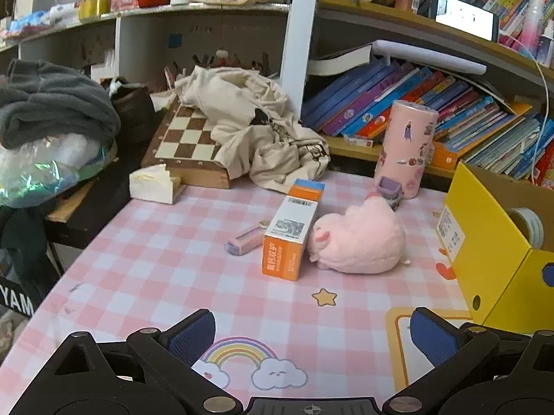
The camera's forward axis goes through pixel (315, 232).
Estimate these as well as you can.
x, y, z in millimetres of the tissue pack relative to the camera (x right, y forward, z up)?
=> -227, 414, 74
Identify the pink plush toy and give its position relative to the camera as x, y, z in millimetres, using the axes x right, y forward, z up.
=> 46, 327, -4
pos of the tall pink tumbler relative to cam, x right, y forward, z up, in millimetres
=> 155, 500, 142
